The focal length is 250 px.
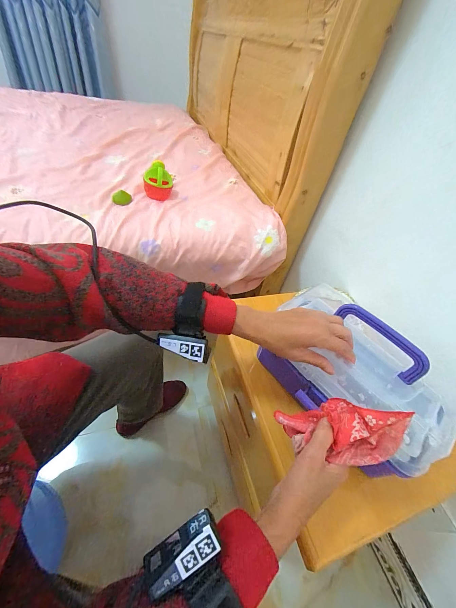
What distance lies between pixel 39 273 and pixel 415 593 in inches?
37.18

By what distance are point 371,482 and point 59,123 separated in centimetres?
151.5

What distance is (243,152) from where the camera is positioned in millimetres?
1033

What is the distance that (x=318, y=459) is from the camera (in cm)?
27.4

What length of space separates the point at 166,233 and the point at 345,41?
50.4cm

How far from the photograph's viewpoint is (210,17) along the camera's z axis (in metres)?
1.14

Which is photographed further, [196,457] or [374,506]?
[196,457]

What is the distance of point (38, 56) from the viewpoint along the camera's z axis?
1.65 meters

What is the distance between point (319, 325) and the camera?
31.3cm

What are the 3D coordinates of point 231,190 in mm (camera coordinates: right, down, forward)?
(13, -374, 818)

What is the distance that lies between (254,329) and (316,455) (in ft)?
0.51

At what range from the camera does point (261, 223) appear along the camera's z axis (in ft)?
2.30

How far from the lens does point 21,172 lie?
659 mm

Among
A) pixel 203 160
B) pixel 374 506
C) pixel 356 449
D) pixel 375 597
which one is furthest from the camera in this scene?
pixel 203 160

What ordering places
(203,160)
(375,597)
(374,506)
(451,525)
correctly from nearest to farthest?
(374,506)
(451,525)
(375,597)
(203,160)

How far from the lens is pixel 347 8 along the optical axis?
431mm

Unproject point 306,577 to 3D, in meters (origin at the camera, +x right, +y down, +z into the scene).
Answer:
(0.189, 0.654, 0.593)

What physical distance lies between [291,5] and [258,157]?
0.38m

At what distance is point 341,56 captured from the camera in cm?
47.0

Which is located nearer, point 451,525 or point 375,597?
point 451,525

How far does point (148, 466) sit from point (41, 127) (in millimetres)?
1334

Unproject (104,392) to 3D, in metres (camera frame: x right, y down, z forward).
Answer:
(-0.208, 0.149, 0.417)
